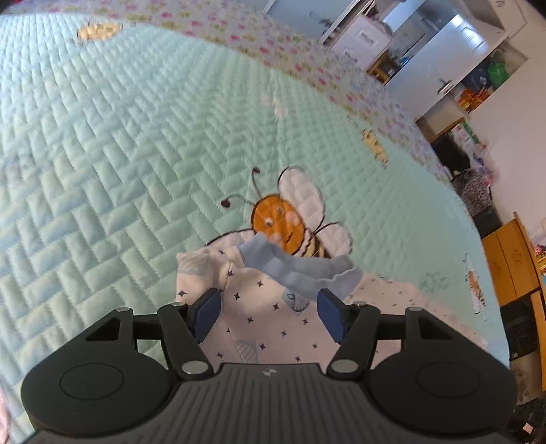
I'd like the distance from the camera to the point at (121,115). 0.201 metres.
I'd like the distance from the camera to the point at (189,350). 0.070 metres.
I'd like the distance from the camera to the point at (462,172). 1.356 metres.
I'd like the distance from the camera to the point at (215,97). 0.291 metres.
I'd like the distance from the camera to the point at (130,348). 0.065 metres.
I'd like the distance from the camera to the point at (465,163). 1.382 metres.
